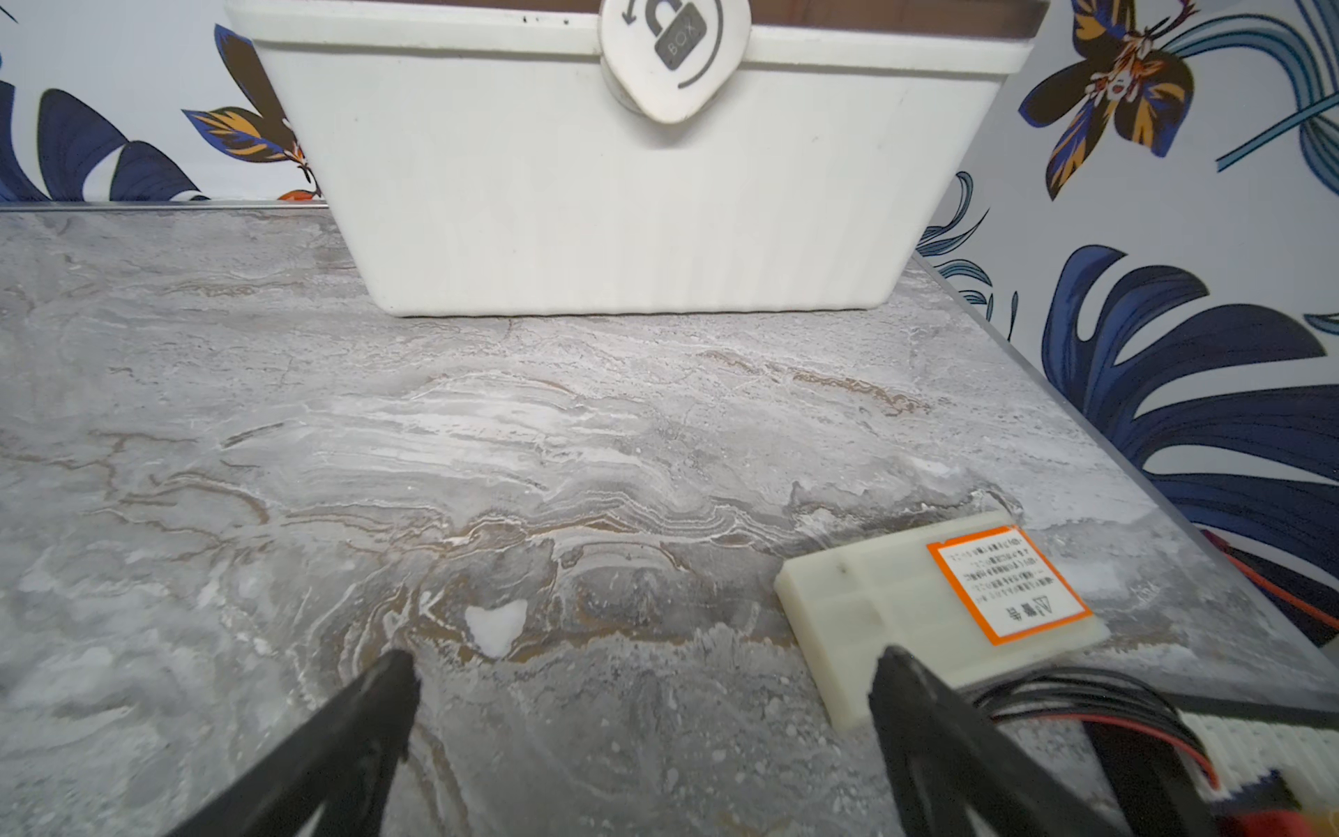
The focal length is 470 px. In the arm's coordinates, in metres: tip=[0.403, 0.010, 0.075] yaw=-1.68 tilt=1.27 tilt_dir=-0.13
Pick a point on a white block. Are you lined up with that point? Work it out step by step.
White block: at (904, 601)
Where the gripper would land if lowered vertically: (636, 760)
Gap right in the image ≈ 0.090 m
Gap up in the image ≈ 0.041 m
Image right, in the arm's axes = (cos(yaw), sin(yaw)) = (cos(-1.68), sin(-1.68)) = (-0.109, -0.994)
Image up, in the arm's axes = (-sin(yaw), cos(yaw)) = (0.994, -0.109)
Move = gap right * image right + gap up * image up = 0.090 * (-0.109, -0.994) + 0.041 * (0.994, -0.109) = (0.031, -0.094) m
New position = tip + move = (0.403, 0.010) + (0.031, -0.094) = (0.434, -0.084) m
Distance to move = sqrt(0.031^2 + (-0.094)^2) = 0.099 m
Lined up (within 0.02 m)? 0.099 >= 0.02, so no
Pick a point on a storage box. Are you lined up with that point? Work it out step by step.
Storage box: at (615, 183)
Where the gripper would land if lowered vertically: (636, 760)
Gap right in the image ≈ -0.019 m
Gap up in the image ≈ 0.194 m
Image right, in the arm's axes = (cos(yaw), sin(yaw)) = (cos(-1.68), sin(-1.68)) = (-0.109, -0.994)
Image up, in the arm's axes = (-sin(yaw), cos(yaw)) = (0.994, -0.109)
Move = gap right * image right + gap up * image up = -0.019 * (-0.109, -0.994) + 0.194 * (0.994, -0.109) = (0.195, -0.002) m
New position = tip + move = (0.403, 0.010) + (0.195, -0.002) = (0.598, 0.008) m
Distance to move = sqrt(0.195^2 + (-0.002)^2) = 0.195 m
Lined up (within 0.02 m)? 0.195 >= 0.02, so no
